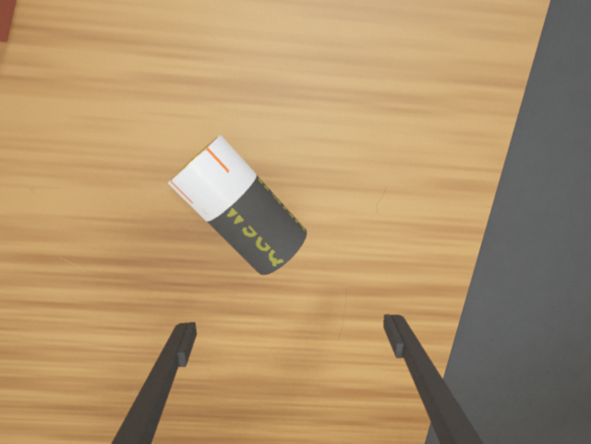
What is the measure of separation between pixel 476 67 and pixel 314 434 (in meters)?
0.195

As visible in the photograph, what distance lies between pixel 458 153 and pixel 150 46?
12.4cm

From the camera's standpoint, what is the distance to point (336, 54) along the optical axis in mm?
146

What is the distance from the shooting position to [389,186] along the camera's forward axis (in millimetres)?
166

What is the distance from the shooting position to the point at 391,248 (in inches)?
6.97

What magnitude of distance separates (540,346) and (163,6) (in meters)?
0.229

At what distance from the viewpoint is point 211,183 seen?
137 mm

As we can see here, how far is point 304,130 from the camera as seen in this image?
0.513 feet

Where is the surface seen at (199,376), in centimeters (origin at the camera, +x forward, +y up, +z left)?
(20.1, -7.8, 4.9)

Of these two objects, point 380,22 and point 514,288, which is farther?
point 514,288

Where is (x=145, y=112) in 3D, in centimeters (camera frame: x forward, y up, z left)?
(15.2, 4.2, 5.7)

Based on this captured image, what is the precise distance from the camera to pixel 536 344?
7.99 inches

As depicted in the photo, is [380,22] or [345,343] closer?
[380,22]

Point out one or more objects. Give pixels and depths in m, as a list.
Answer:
- battery [240, 206]: 0.141 m

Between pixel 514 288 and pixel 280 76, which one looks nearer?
pixel 280 76

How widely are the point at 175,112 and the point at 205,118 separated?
0.037ft

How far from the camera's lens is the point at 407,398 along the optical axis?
0.211 m

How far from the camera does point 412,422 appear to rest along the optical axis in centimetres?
21.7
